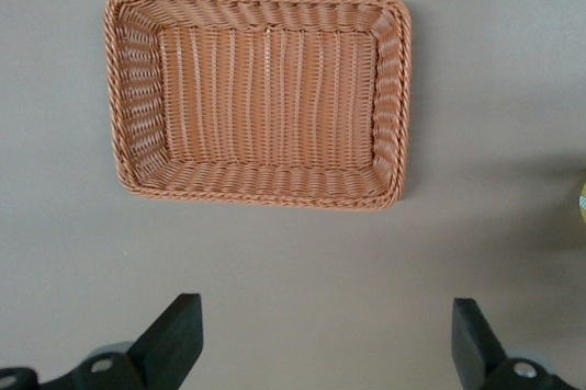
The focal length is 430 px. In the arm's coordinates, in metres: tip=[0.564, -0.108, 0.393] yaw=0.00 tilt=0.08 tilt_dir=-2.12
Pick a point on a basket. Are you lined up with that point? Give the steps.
Basket: pixel (255, 95)
Spot straight below the gripper: (359, 160)
Error right in the image ≈ -0.131 m
Error up in the image ≈ 0.086 m
Image right, in the arm's axes = (cos(yaw), sin(yaw)) = (cos(0.00), sin(0.00)) = (1.000, 0.000)
Image up, in the arm's axes = (-sin(yaw), cos(yaw)) = (0.000, 1.000)
Move = error right × image right + error up × image up = -0.131 × (1.000, 0.000) + 0.086 × (0.000, 1.000) = (-0.131, 0.086) m
Goal = tip + move = (0.564, -0.108) + (-0.131, 0.086) = (0.433, -0.022) m
Length of the move = √((-0.131)² + 0.086²) = 0.157 m
Lined up (within 0.02 m)? 0.157 ≥ 0.02, so no
